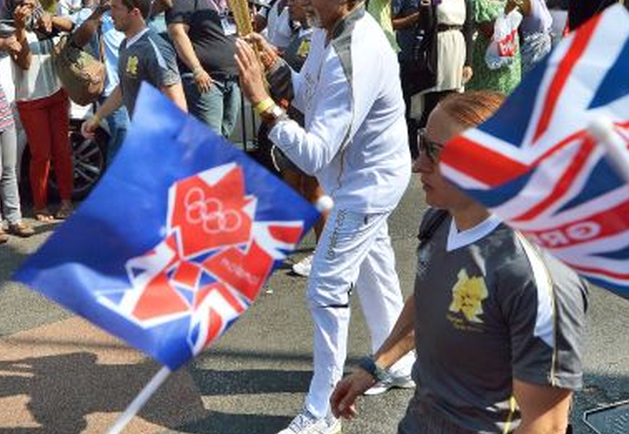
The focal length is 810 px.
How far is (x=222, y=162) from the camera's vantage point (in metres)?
1.62

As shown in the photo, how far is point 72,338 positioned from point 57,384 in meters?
0.52

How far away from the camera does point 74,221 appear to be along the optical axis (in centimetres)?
155

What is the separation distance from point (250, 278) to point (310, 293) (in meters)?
1.78

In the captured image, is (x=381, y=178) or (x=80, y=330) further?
(x=80, y=330)

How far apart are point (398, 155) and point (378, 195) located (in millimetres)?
214

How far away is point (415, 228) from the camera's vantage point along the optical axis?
6252mm

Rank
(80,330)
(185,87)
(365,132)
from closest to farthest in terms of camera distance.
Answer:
(365,132) < (80,330) < (185,87)

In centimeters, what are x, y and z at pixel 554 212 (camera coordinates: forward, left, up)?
(139, -41, 1)

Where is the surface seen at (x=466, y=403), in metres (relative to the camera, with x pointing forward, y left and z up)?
(2.01, -0.37, -0.46)

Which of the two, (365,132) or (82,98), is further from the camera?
(82,98)

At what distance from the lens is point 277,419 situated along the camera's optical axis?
12.6ft

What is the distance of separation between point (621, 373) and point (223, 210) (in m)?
3.11

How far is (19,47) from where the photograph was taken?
614 centimetres

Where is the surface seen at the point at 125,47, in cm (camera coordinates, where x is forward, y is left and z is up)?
(532, 124, 112)

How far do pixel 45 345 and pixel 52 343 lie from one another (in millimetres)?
37

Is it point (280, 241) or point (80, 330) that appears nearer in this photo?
point (280, 241)

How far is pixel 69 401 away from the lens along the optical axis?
13.5ft

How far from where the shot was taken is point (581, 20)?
25.7 feet

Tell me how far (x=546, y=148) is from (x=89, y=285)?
884 millimetres

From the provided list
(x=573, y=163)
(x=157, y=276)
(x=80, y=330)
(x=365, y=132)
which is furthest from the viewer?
(x=80, y=330)

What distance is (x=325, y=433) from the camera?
11.7 feet

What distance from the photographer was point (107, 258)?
1580mm
